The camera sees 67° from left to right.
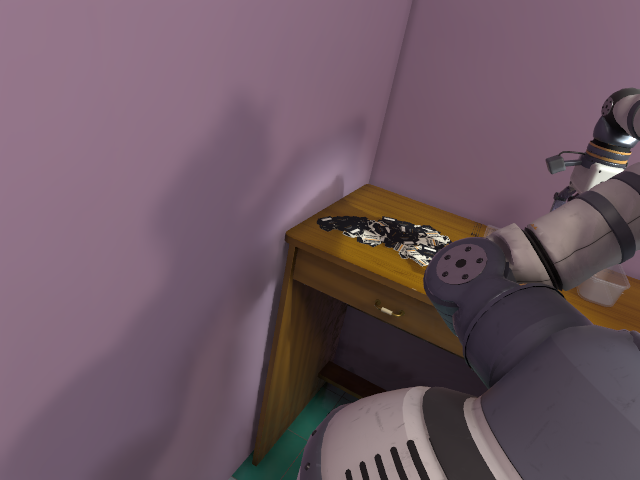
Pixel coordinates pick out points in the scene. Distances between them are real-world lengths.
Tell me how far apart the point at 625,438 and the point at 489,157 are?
3.453 feet

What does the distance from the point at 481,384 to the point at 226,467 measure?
799mm

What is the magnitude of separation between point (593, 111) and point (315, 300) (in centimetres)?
81.9

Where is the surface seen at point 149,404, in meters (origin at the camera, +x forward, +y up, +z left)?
(0.860, -0.290, 0.301)

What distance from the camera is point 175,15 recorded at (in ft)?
1.94

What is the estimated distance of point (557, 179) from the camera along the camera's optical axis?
4.008ft

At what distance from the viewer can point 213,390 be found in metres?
1.06

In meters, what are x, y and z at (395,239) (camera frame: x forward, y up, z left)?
(1.133, 0.001, -0.175)

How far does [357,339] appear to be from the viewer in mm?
1694

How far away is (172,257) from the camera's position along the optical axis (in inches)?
30.02

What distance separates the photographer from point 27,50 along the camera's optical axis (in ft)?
1.49

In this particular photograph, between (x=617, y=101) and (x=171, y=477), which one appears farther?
(x=171, y=477)

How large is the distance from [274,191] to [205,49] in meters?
0.36

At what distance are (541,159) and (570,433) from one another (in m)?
1.02

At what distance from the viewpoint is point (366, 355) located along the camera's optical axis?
1.70m

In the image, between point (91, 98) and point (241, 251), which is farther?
point (241, 251)

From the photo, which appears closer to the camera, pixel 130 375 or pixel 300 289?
pixel 130 375

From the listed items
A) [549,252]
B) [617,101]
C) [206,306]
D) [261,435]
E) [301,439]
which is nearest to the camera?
[549,252]

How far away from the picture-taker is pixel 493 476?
1.173ft

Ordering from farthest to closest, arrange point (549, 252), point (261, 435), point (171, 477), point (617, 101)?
point (261, 435)
point (171, 477)
point (617, 101)
point (549, 252)

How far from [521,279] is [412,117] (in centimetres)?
90.5

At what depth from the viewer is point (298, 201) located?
109.0 centimetres

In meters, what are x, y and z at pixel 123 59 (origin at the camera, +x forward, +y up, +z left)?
(0.550, 0.204, 0.222)
